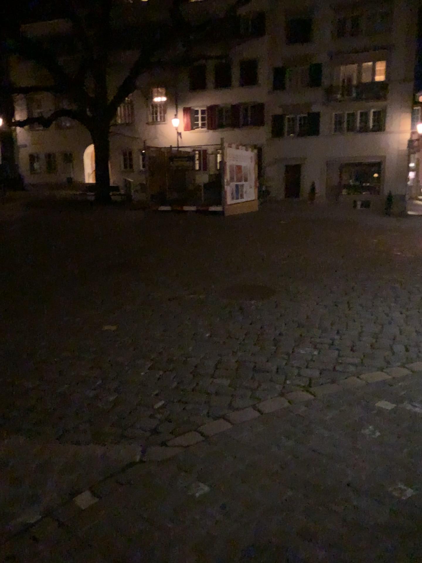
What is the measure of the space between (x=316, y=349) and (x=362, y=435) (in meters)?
1.31

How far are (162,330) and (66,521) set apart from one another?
8.06 feet

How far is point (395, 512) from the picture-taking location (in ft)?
6.40

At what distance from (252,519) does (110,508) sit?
628 mm

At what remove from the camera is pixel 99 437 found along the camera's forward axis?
2.63m

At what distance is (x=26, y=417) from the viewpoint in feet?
9.33

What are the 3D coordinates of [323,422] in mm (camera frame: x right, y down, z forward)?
(655, 851, 2688)

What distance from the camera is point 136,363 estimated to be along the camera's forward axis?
12.0 ft

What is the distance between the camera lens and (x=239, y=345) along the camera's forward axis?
396 cm

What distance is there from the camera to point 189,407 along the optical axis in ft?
9.72

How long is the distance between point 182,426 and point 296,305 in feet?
8.47

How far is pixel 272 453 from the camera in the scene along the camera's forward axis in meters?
2.41

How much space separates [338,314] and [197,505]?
3027mm

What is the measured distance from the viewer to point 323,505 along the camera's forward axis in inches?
78.9

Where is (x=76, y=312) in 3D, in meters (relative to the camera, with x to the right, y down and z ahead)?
(-1.41, 0.39, 4.91)

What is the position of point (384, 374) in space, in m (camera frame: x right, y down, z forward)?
(1.23, 0.69, 3.27)

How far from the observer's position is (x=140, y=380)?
336cm

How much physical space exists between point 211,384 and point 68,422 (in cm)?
99
